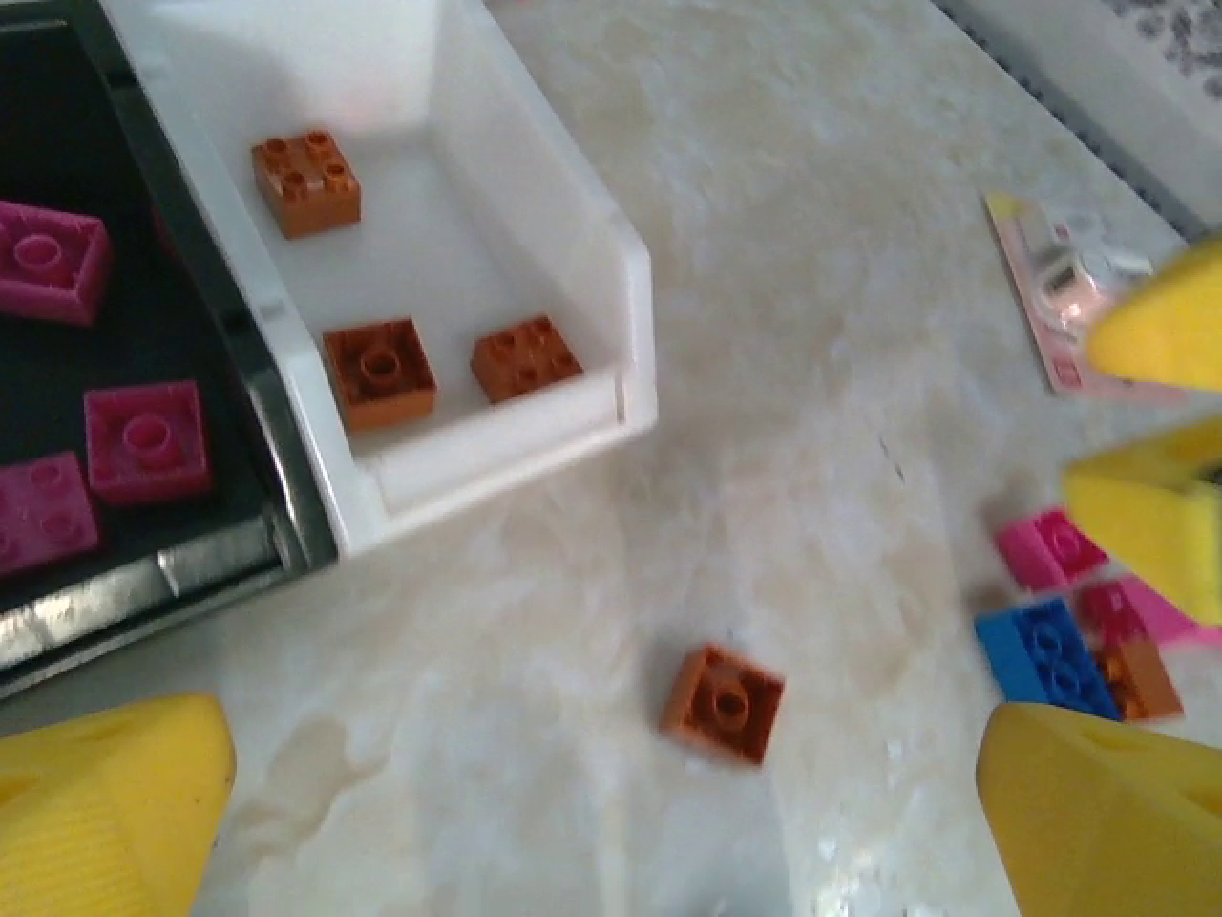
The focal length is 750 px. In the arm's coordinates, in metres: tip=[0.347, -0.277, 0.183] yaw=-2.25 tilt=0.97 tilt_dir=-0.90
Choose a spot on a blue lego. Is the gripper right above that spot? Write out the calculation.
Blue lego: pixel (1033, 640)
Spot straight below the gripper: (445, 806)
Gap right in the image ≈ 0.223 m
Gap up in the image ≈ 0.063 m
Image right, in the arm's axes = (cos(yaw), sin(yaw)) = (cos(-2.25), sin(-2.25)) = (-0.628, -0.778)
Image up, in the arm's axes = (-sin(yaw), cos(yaw)) = (0.778, -0.628)
Move = gap right × image right + gap up × image up = 0.223 × (-0.628, -0.778) + 0.063 × (0.778, -0.628) = (-0.091, -0.213) m
New position = tip + move = (0.347, -0.277) + (-0.091, -0.213) = (0.256, -0.490) m
Distance to move = √((-0.091)² + (-0.213)²) = 0.232 m
Lined up (within 0.02 m)? 0.232 ≥ 0.02, so no
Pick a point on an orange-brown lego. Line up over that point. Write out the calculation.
Orange-brown lego: pixel (308, 182)
Spot straight below the gripper: (445, 806)
Gap right in the image ≈ -0.077 m
Gap up in the image ≈ 0.215 m
Image right, in the arm's axes = (cos(yaw), sin(yaw)) = (cos(-2.25), sin(-2.25)) = (-0.628, -0.778)
Image up, in the arm's axes = (-sin(yaw), cos(yaw)) = (0.778, -0.628)
Move = gap right × image right + gap up × image up = -0.077 × (-0.628, -0.778) + 0.215 × (0.778, -0.628) = (0.216, -0.075) m
New position = tip + move = (0.347, -0.277) + (0.216, -0.075) = (0.563, -0.352) m
Distance to move = √(0.216² + (-0.075)²) = 0.229 m
Lined up already (within 0.02 m)? 0.229 ≥ 0.02, so no
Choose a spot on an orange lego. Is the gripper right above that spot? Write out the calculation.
Orange lego: pixel (524, 358)
Spot straight below the gripper: (445, 806)
Gap right in the image ≈ 0.011 m
Gap up in the image ≈ 0.153 m
Image right, in the arm's axes = (cos(yaw), sin(yaw)) = (cos(-2.25), sin(-2.25)) = (-0.628, -0.778)
Image up, in the arm's axes = (-sin(yaw), cos(yaw)) = (0.778, -0.628)
Move = gap right × image right + gap up × image up = 0.011 × (-0.628, -0.778) + 0.153 × (0.778, -0.628) = (0.112, -0.105) m
New position = tip + move = (0.347, -0.277) + (0.112, -0.105) = (0.459, -0.382) m
Distance to move = √(0.112² + (-0.105)²) = 0.154 m
Lined up (within 0.02 m)? 0.154 ≥ 0.02, so no
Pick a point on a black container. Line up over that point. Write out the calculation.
Black container: pixel (83, 142)
Spot straight below the gripper: (445, 806)
Gap right in the image ≈ -0.146 m
Gap up in the image ≈ 0.198 m
Image right, in the arm's axes = (cos(yaw), sin(yaw)) = (cos(-2.25), sin(-2.25)) = (-0.628, -0.778)
Image up, in the arm's axes = (-sin(yaw), cos(yaw)) = (0.778, -0.628)
Move = gap right × image right + gap up × image up = -0.146 × (-0.628, -0.778) + 0.198 × (0.778, -0.628) = (0.246, -0.011) m
New position = tip + move = (0.347, -0.277) + (0.246, -0.011) = (0.593, -0.288) m
Distance to move = √(0.246² + (-0.011)²) = 0.246 m
Lined up already (within 0.02 m)? 0.246 ≥ 0.02, so no
